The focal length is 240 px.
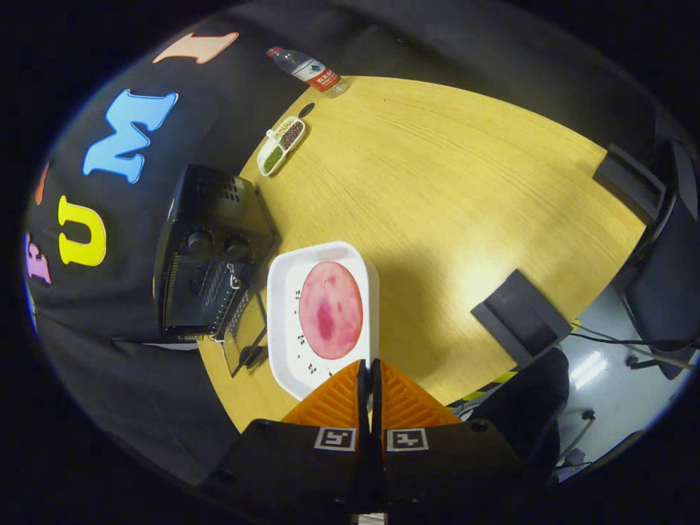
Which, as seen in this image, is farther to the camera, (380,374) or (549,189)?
(549,189)

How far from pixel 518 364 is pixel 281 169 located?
0.55 meters

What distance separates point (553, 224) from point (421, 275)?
0.14 m

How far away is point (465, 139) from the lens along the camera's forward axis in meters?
0.20

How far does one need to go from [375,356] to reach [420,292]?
0.10m

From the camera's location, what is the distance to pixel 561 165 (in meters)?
0.13

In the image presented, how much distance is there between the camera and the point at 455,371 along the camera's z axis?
6.90 inches

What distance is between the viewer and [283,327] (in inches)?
9.01

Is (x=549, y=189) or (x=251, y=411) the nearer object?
(x=549, y=189)

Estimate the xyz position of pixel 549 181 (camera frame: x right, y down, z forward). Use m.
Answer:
(0.176, -0.087, 0.140)

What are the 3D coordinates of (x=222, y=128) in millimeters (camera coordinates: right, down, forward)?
(-410, -466, 518)

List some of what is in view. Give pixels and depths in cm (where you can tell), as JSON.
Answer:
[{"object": "dark flat block", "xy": [520, 317], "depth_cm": 14.9}, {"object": "small white two-part dish", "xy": [281, 146], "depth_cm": 46.1}, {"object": "plastic water bottle", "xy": [307, 71]}, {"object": "wooden table", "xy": [458, 189], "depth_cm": 20.5}, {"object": "white tray", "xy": [284, 292], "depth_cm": 23.5}, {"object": "black toaster oven", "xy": [210, 255], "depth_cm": 33.2}]

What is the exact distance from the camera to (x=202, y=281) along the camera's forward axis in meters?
0.51

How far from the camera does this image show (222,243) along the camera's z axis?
329 mm

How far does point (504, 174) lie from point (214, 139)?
757mm

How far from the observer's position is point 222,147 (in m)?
0.57

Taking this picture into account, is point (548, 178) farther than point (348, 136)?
No

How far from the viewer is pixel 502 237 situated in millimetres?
171
